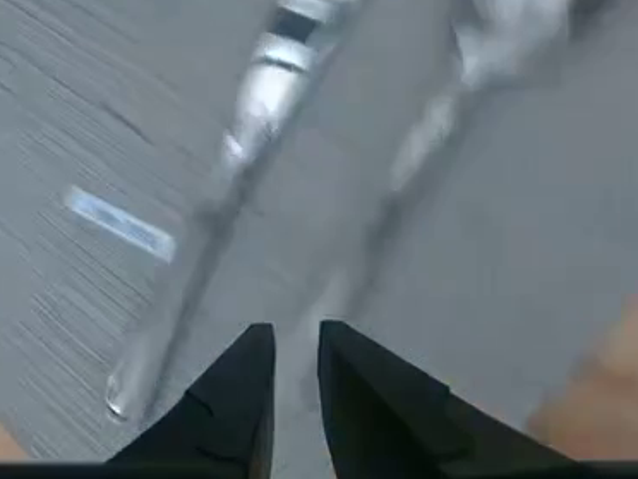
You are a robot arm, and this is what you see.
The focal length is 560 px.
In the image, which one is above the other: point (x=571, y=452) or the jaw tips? the jaw tips
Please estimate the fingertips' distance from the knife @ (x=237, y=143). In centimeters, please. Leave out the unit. 9
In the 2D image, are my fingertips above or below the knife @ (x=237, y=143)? below
